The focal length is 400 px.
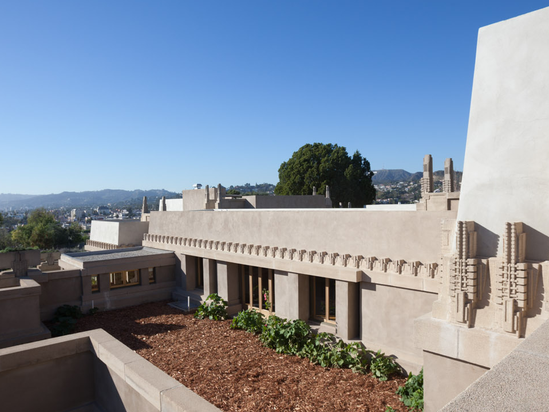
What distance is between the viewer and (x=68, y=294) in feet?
51.8

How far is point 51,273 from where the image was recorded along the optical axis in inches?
606

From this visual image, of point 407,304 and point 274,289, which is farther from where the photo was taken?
point 274,289

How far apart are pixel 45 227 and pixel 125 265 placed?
157 ft

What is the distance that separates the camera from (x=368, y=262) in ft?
35.0

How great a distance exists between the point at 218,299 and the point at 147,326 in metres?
2.73

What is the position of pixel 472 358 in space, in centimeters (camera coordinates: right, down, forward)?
(313, 243, 639)

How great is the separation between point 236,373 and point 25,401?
5.02 meters

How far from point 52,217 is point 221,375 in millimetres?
67768

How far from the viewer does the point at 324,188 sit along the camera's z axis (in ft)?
151

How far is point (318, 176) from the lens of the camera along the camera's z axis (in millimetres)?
45775

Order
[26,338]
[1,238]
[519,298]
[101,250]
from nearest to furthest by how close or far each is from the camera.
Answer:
[519,298] → [26,338] → [101,250] → [1,238]

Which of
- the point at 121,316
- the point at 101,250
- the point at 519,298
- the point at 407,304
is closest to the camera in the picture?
the point at 519,298

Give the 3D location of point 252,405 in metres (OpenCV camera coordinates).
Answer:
(-0.47, 4.29, 8.50)

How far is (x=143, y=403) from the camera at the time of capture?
541cm

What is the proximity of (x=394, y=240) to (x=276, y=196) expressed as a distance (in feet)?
54.7

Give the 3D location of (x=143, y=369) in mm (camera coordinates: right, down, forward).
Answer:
(-1839, 2298, 5523)

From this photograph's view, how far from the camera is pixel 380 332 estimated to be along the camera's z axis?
34.3ft

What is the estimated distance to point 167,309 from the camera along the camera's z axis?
55.0 feet

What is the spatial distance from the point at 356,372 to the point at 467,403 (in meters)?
8.51

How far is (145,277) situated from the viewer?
17774mm

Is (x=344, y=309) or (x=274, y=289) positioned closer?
(x=344, y=309)

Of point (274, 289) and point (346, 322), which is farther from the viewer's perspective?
point (274, 289)
